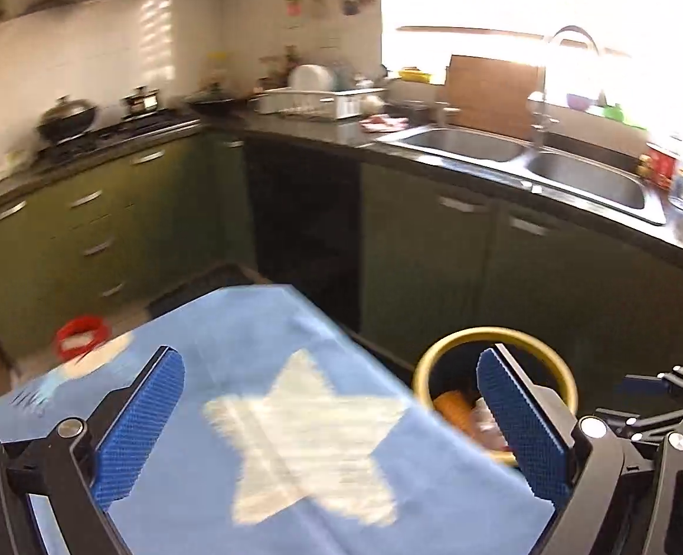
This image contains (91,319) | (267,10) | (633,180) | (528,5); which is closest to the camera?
(633,180)

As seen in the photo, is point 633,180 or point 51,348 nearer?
point 633,180

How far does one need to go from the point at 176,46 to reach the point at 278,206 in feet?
4.076

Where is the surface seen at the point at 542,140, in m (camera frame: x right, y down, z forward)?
(0.652, -0.426, 0.979)

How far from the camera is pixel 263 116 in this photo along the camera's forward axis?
1467 millimetres

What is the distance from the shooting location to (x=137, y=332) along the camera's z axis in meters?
0.446

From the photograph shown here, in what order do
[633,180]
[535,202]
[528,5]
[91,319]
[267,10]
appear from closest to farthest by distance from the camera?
1. [535,202]
2. [633,180]
3. [528,5]
4. [91,319]
5. [267,10]

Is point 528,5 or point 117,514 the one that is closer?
point 117,514

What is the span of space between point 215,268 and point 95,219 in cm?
69.9

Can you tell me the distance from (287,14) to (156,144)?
0.953 m

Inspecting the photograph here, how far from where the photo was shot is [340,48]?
55.81 inches

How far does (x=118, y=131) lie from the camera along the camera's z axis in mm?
1349

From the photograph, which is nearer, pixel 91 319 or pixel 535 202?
pixel 535 202

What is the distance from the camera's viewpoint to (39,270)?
109.1cm

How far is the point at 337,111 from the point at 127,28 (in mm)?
1298

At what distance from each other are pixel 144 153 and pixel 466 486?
1.534 metres

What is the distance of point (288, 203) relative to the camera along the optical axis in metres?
1.294

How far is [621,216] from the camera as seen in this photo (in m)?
0.580

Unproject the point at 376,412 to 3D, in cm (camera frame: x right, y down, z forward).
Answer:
(3.8, 14.5, 37.1)

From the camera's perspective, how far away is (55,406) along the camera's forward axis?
0.315m

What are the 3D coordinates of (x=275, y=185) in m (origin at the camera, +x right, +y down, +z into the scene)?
(-0.240, -0.336, 1.294)

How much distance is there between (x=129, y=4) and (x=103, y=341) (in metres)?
1.692

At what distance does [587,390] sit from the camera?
76.4 cm
